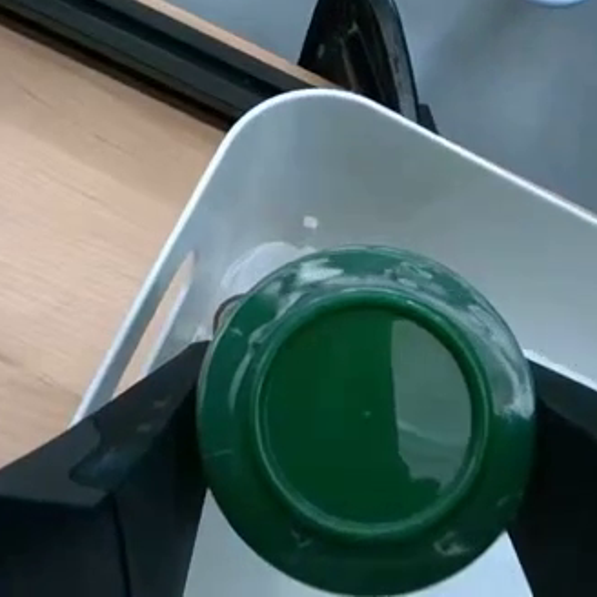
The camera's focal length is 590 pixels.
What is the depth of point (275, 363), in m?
0.076
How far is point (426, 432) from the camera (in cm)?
7.5
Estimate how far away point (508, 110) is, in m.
1.245
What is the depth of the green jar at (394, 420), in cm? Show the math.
Physical size ≈ 4.4 cm
Endpoints: (197, 420), (534, 420)
Size in the image = 534 − 197 = 337 px
Distance = focal length × physical size / size in the image = 590 × 4.4 / 337 = 7.7 cm
